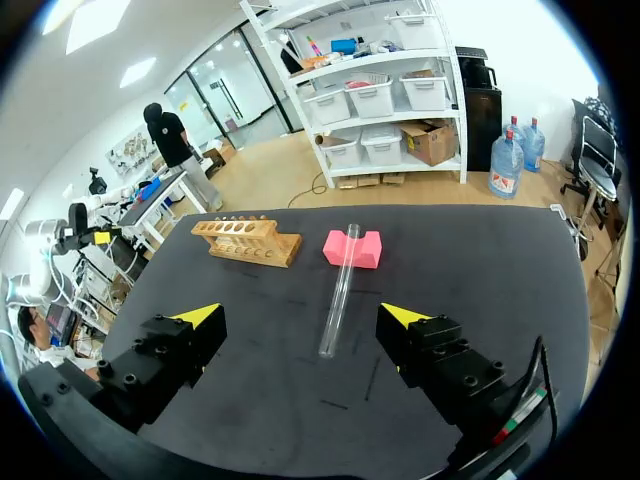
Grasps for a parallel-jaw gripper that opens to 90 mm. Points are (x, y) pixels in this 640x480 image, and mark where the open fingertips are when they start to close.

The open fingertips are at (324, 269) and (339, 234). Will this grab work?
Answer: Yes

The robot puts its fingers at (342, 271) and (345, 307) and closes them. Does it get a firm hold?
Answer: No

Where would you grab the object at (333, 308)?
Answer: [[332, 276], [361, 233]]

